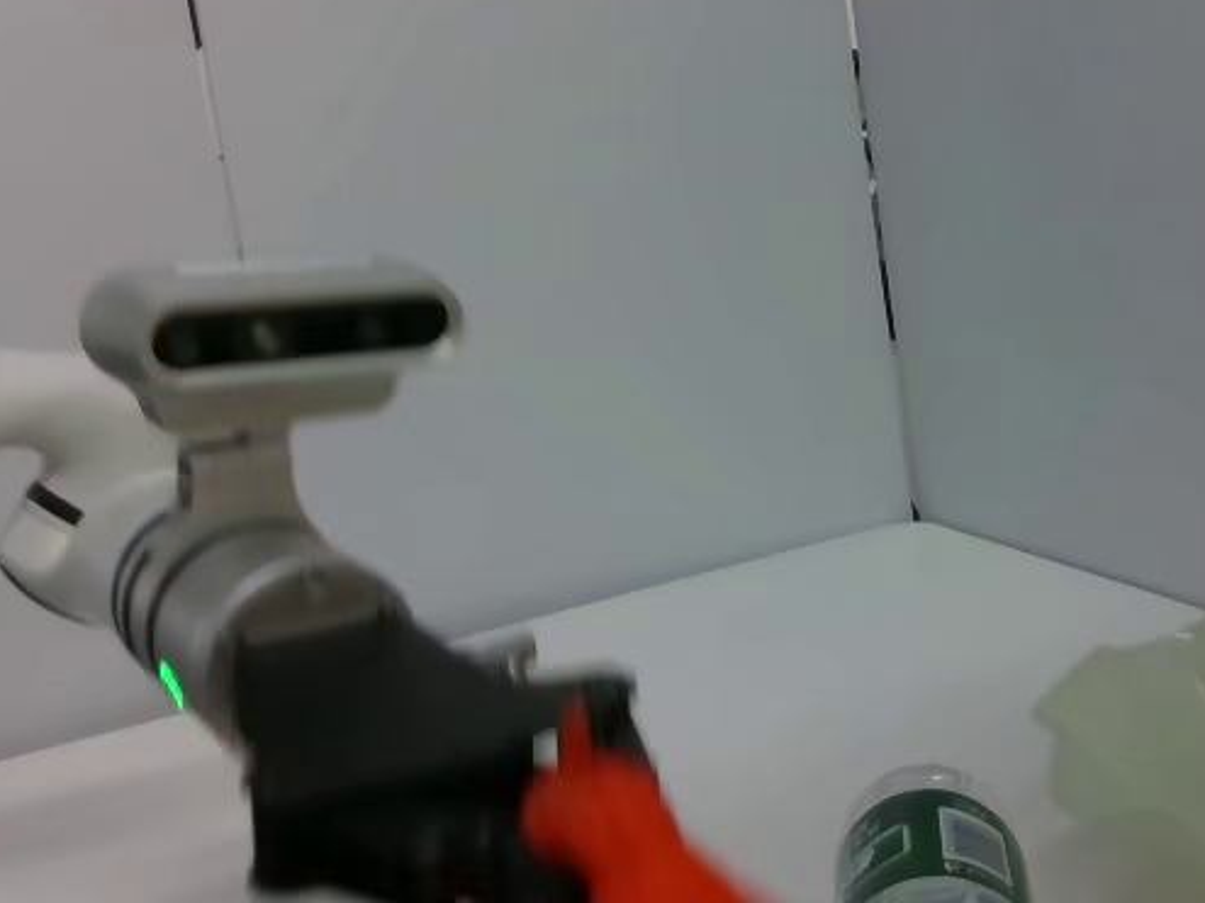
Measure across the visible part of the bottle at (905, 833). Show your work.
Physical span ≈ 5.1 cm
Edge pixels: (845, 833), (1011, 833)
Span in the image = 1011 - 845 = 166 px
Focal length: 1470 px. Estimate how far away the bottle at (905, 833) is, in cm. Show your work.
Depth = focal length * physical span / span in the image = 1470 * 5.1 / 166 = 45.2 cm
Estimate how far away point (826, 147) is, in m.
0.980
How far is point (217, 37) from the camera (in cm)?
83.3
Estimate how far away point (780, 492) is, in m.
0.985
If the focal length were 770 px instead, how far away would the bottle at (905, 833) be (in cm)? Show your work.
Depth = focal length * physical span / span in the image = 770 * 5.1 / 166 = 23.7 cm
